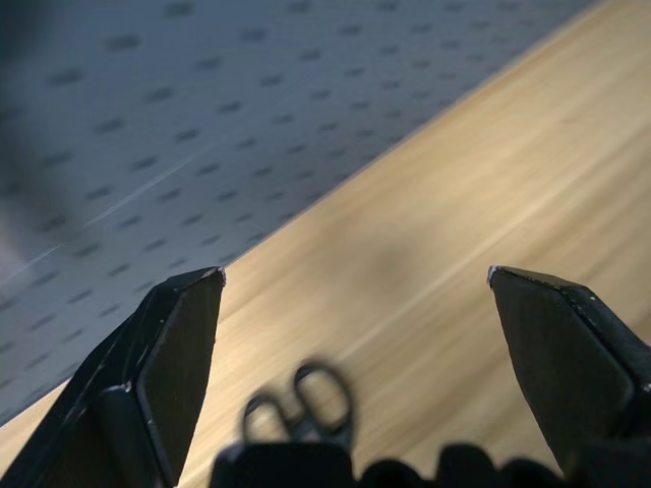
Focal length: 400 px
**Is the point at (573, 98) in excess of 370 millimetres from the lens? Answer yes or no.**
no

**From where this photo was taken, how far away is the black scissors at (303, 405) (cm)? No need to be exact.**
22

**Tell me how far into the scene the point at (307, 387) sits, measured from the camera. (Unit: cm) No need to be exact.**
22

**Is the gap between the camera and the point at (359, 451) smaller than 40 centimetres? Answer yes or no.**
yes

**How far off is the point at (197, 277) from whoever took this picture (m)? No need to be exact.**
0.09

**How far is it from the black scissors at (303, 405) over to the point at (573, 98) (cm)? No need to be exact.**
27

